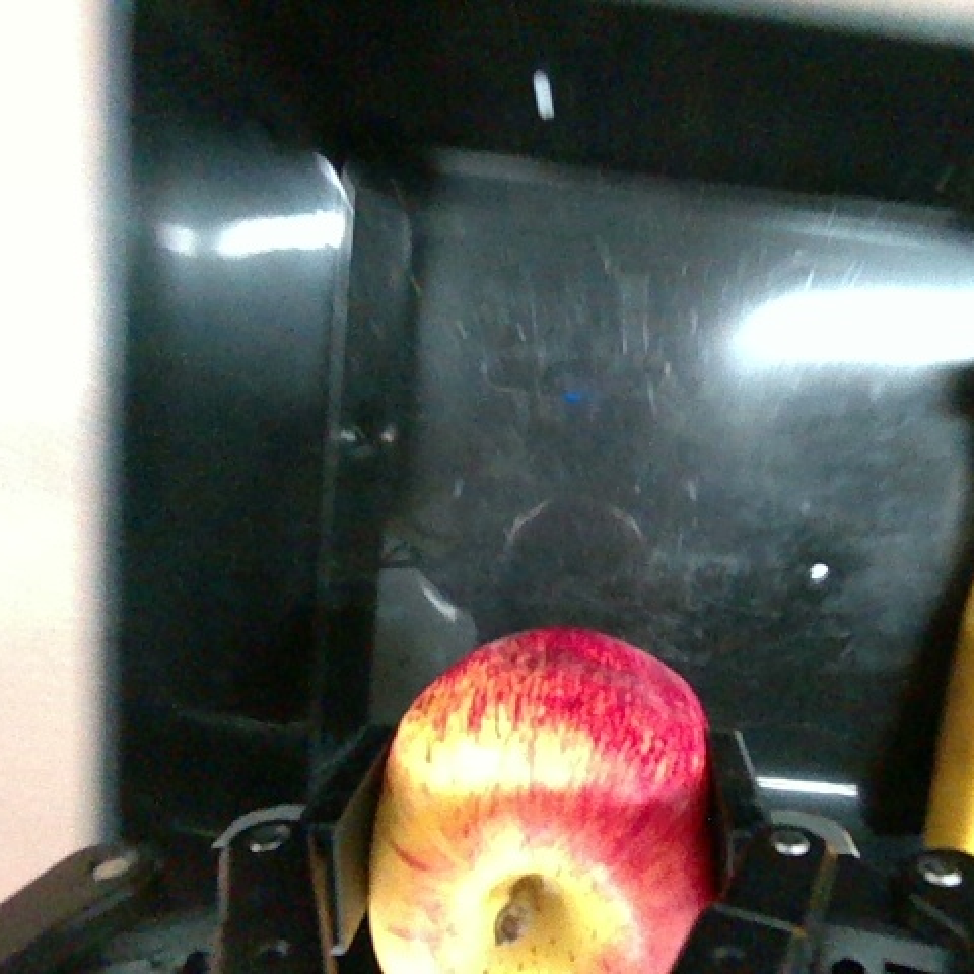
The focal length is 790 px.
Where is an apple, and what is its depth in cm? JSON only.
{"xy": [540, 837], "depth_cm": 12.0}
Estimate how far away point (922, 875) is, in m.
0.105
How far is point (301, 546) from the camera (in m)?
0.222
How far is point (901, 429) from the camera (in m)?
0.234
